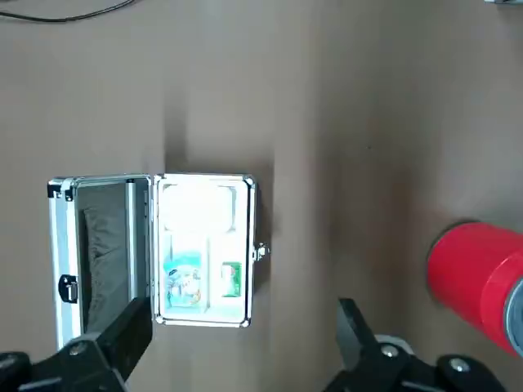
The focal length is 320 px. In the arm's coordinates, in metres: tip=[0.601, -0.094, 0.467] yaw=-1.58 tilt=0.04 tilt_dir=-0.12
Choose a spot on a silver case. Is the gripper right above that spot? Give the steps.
Silver case: at (199, 249)
Spot straight below the gripper: (261, 205)
Offset right in the picture ≈ -0.104 m
Offset up in the picture ≈ -0.066 m
Picture right, in the arm's axes = (cos(yaw), sin(yaw)) = (cos(-1.58), sin(-1.58)) = (-0.009, -1.000)
Picture up, in the arm's axes = (-sin(yaw), cos(yaw)) = (1.000, -0.009)
Move = offset right × picture right + offset up × picture up = -0.104 × (-0.009, -1.000) + (-0.066) × (1.000, -0.009) = (-0.065, 0.105) m
New position = tip + move = (0.601, -0.094) + (-0.065, 0.105) = (0.536, 0.011) m
Distance to move = √((-0.065)² + 0.105²) = 0.123 m
Lined up (within 0.02 m)? 0.123 ≥ 0.02, so no
